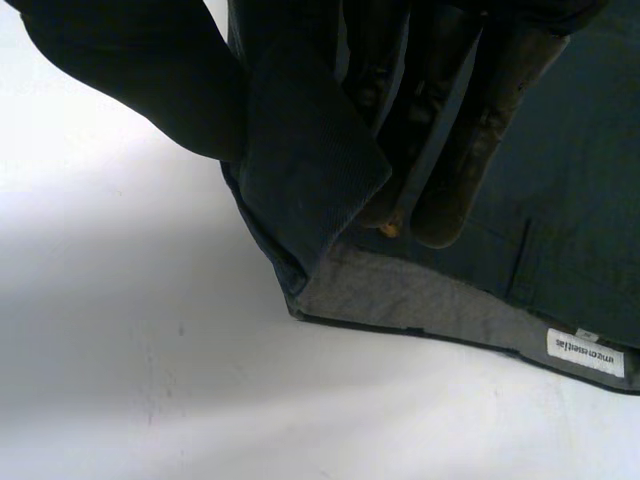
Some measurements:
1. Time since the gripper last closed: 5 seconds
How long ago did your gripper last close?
My gripper last closed 5 seconds ago.
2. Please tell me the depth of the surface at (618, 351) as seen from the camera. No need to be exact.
0.26 m
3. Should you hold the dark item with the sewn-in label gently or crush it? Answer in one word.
Gently
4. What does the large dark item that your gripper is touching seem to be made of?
Woven fabric
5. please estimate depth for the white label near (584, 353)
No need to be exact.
0.26 m
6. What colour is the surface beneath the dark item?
White or pale grey
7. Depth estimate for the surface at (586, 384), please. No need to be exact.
0.26 m
